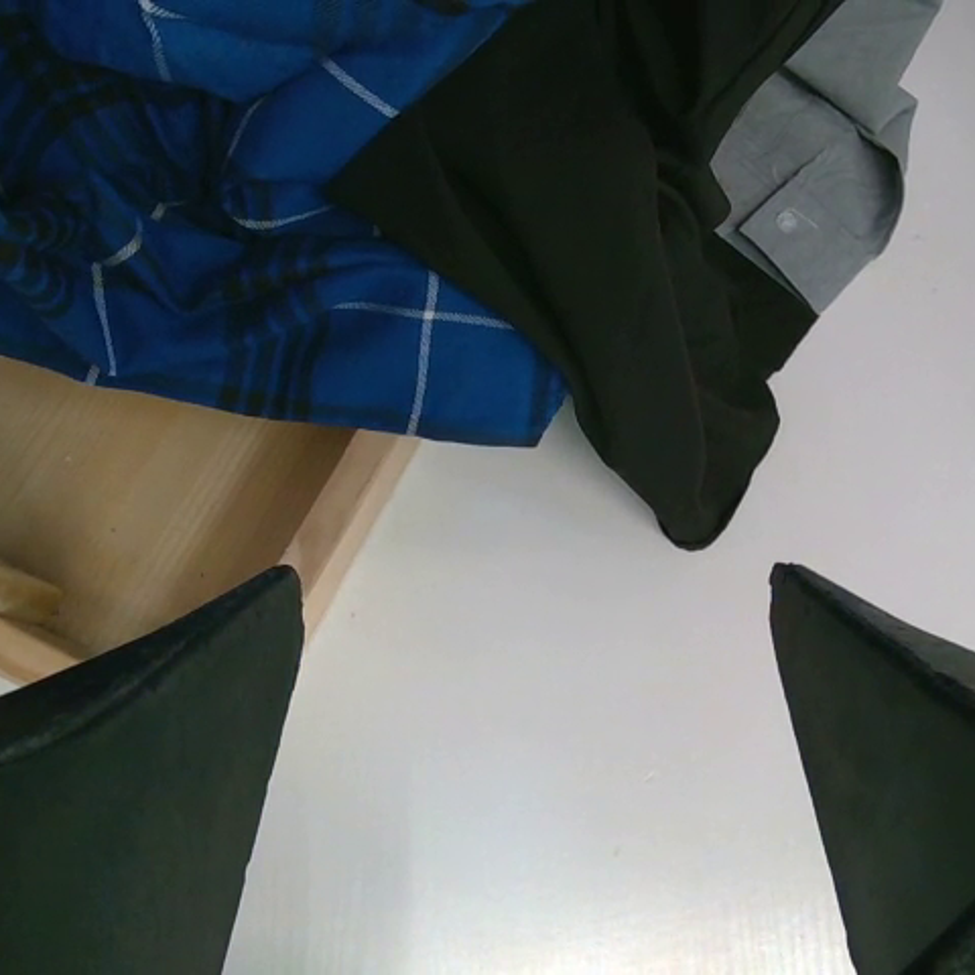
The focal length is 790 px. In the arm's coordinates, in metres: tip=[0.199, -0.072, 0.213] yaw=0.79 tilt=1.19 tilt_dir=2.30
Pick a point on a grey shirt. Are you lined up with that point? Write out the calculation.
Grey shirt: pixel (809, 167)
Where the gripper would land if it went straight down: (473, 676)
Offset right in the image ~ 0.183 m
Offset up in the image ~ 0.278 m
Image right, in the arm's axes = (cos(yaw), sin(yaw)) = (cos(0.79), sin(0.79)) = (0.704, 0.710)
Image up, in the arm's axes = (-sin(yaw), cos(yaw)) = (-0.710, 0.704)
Move = offset right * image right + offset up * image up = 0.183 * (0.704, 0.710) + 0.278 * (-0.710, 0.704) = (-0.069, 0.326) m
New position = tip + move = (0.199, -0.072) + (-0.069, 0.326) = (0.130, 0.254) m
Length of the move = sqrt((-0.069)**2 + 0.326**2) = 0.333 m
Lined up (within 0.02 m)? 0.333 >= 0.02, so no
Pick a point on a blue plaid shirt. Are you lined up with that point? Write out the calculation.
Blue plaid shirt: pixel (114, 218)
Where the gripper would land if it went straight down: (473, 676)
Offset right in the image ~ -0.126 m
Offset up in the image ~ 0.134 m
Image right, in the arm's axes = (cos(yaw), sin(yaw)) = (cos(0.79), sin(0.79)) = (0.704, 0.710)
Image up, in the arm's axes = (-sin(yaw), cos(yaw)) = (-0.710, 0.704)
Move = offset right * image right + offset up * image up = -0.126 * (0.704, 0.710) + 0.134 * (-0.710, 0.704) = (-0.184, 0.005) m
New position = tip + move = (0.199, -0.072) + (-0.184, 0.005) = (0.015, -0.067) m
Length of the move = sqrt((-0.184)**2 + 0.005**2) = 0.184 m
Lined up (within 0.02 m)? 0.184 >= 0.02, so no
